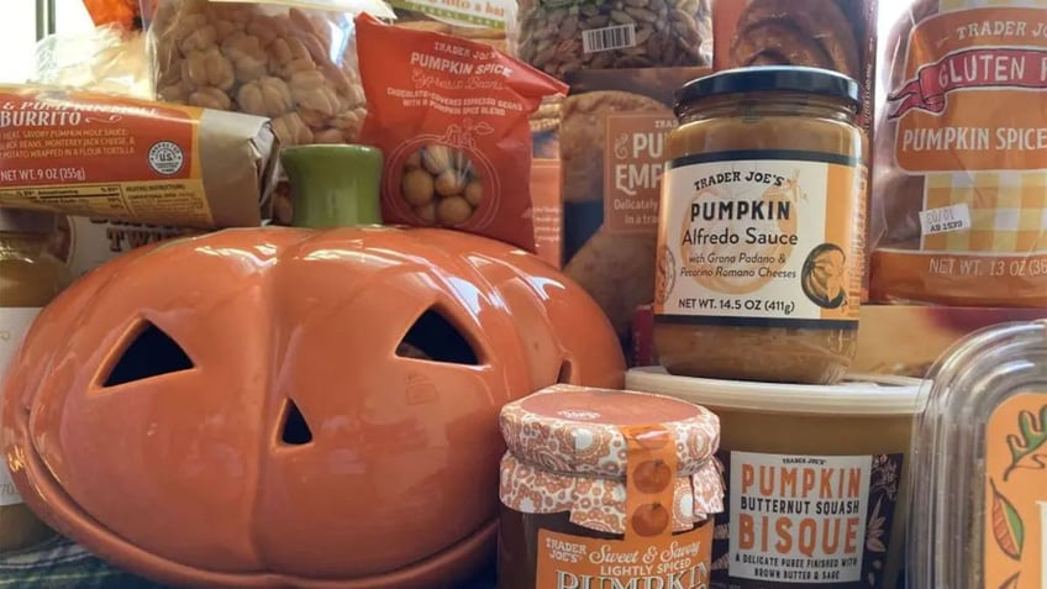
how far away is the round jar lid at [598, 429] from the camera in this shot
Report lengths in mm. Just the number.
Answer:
450
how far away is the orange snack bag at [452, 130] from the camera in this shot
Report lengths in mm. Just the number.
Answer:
613
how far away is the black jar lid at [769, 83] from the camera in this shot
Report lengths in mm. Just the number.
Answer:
524
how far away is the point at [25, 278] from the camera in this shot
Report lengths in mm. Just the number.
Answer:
564
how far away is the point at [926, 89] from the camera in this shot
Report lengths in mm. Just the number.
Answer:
600
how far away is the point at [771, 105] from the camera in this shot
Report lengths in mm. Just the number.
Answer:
531
